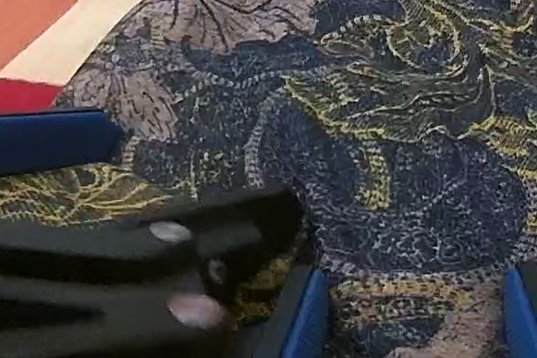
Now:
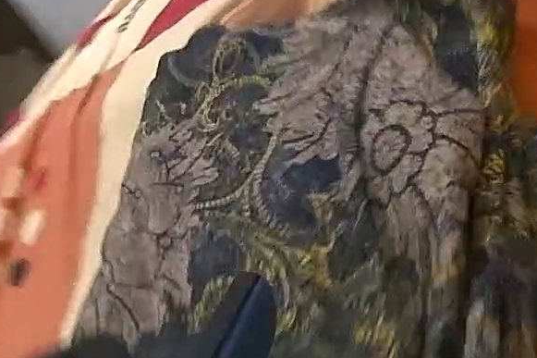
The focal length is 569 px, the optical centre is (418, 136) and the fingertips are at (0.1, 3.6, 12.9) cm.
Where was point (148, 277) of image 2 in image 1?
[246, 4]
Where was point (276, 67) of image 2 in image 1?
out of view
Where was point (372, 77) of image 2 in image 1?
out of view
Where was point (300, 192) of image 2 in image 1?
out of view
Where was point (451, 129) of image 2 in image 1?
out of view
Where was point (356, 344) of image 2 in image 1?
out of view
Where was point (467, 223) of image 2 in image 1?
out of view
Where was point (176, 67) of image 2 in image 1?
out of view
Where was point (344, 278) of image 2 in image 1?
[531, 54]
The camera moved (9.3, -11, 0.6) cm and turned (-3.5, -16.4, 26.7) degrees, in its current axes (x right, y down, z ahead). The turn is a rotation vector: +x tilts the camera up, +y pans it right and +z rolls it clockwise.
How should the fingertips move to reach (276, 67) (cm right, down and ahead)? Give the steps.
Same point in image 1: out of view, so can't triangulate
Depth ≈ 23.7 cm
Right of the camera ≈ -6.1 cm
Down from the camera ≈ -2.9 cm
From the fingertips = (right, down, depth) − fingertips = (-6.1, -2.9, 23.7) − (0.1, 3.6, 12.9) = (-6.2, -6.5, 10.8) cm
Between the fingers? no
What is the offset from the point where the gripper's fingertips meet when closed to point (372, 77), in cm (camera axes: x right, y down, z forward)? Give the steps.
Same point in image 1: out of view, so can't triangulate
Depth ≈ 19.1 cm
Right of the camera = (x − centre x) × depth / focal length = (372 − 418) × 19.1 / 569 = -1.5 cm
Down from the camera = (y − centre y) × depth / focal length = (77 − 136) × 19.1 / 569 = -2.0 cm
From the fingertips = (right, down, depth) − fingertips = (-1.5, -2.0, 19.1) − (0.1, 3.6, 12.9) = (-1.6, -5.6, 6.2) cm
Between the fingers? no
